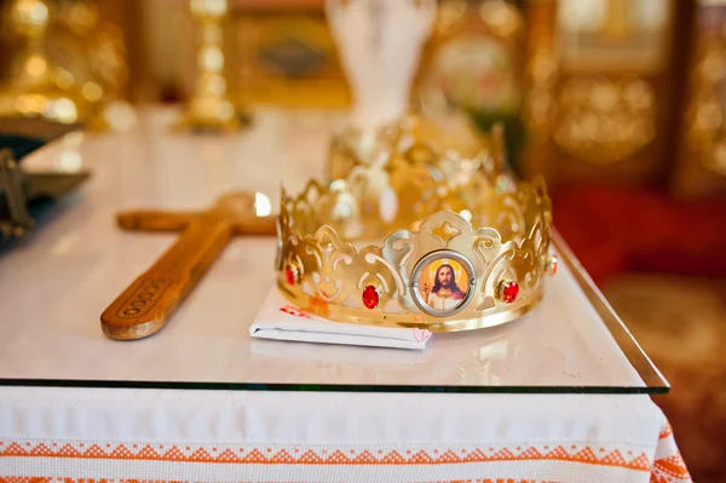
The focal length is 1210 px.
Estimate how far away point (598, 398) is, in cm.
77.3
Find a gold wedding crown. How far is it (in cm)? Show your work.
Pixel: (421, 233)
Edges: (278, 240), (549, 233)
Size in pixels = √((549 - 278)² + (240 - 233)²) = 271 px
True size ≈ 19.4 cm
Depth = focal length × true size / size in pixels = 1210 × 19.4 / 271 = 86.6 cm
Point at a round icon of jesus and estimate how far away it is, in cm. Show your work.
Pixel: (443, 282)
Edges: (424, 310), (462, 256)
Size in pixels = √((462 - 424)² + (310 - 256)²) = 66 px
True size ≈ 4.5 cm
Depth = focal length × true size / size in pixels = 1210 × 4.5 / 66 = 82.5 cm
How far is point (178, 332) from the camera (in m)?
0.848
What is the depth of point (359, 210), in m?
1.066
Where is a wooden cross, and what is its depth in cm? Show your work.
Pixel: (178, 262)
Edges: (104, 333), (248, 193)
Size in pixels = √((248 - 104)² + (333 - 193)²) = 201 px
True size ≈ 15.8 cm
Depth = focal length × true size / size in pixels = 1210 × 15.8 / 201 = 95.1 cm
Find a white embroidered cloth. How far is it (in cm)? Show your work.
Pixel: (327, 331)
Edges: (257, 316), (424, 343)
Size in pixels = √((424 - 257)² + (343 - 316)²) = 169 px
True size ≈ 11.5 cm
Depth = focal length × true size / size in pixels = 1210 × 11.5 / 169 = 82.3 cm
